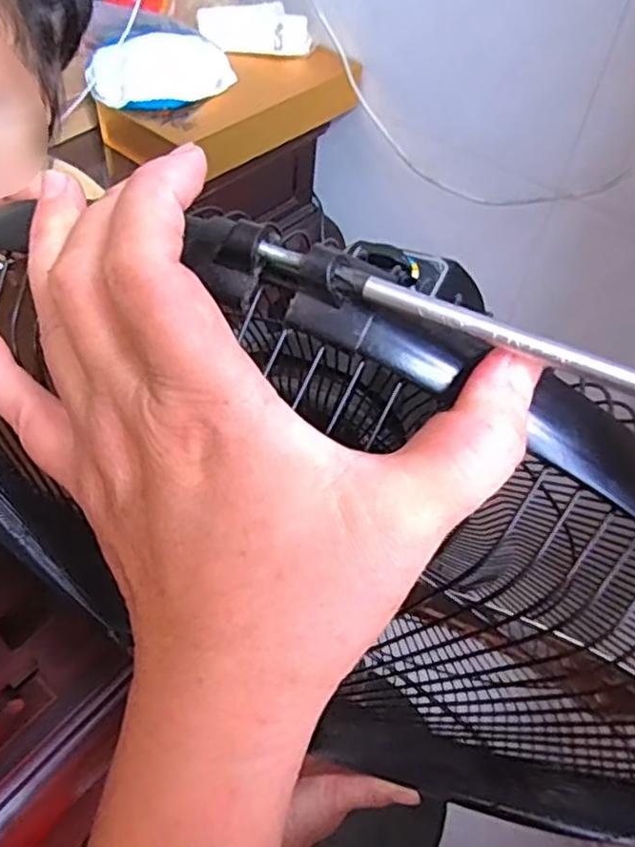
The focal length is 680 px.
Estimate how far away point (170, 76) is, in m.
1.02
